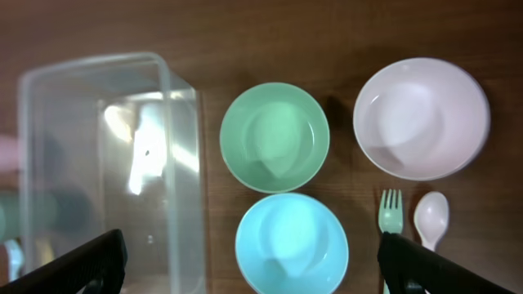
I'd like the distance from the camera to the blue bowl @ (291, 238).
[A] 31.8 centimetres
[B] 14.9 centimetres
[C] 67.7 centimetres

[A]

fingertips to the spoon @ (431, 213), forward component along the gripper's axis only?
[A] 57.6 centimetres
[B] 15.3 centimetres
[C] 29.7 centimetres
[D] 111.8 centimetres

[B]

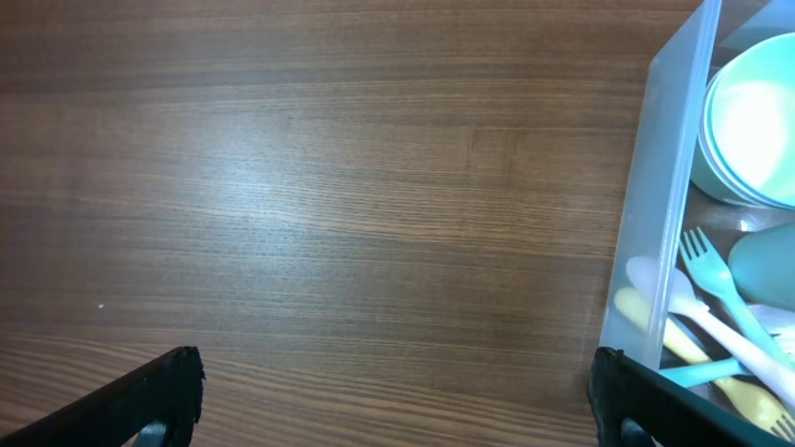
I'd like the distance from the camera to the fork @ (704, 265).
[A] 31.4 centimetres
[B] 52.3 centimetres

[A]

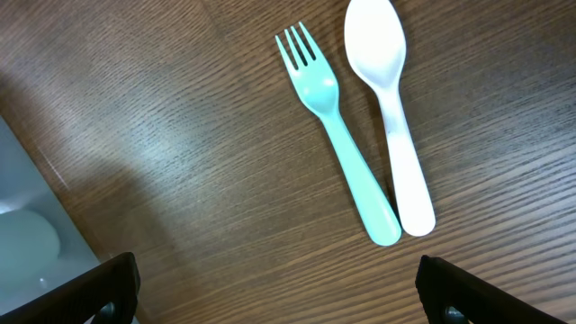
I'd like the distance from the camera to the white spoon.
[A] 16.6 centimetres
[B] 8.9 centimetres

[A]

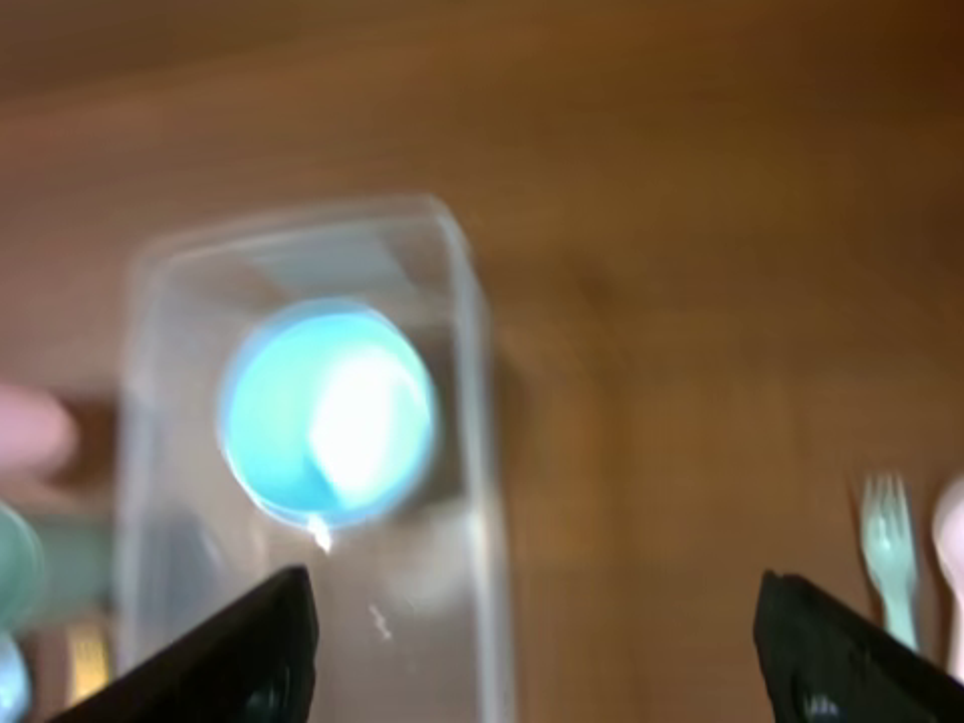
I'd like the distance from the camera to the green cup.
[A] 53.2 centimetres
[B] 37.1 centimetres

[B]

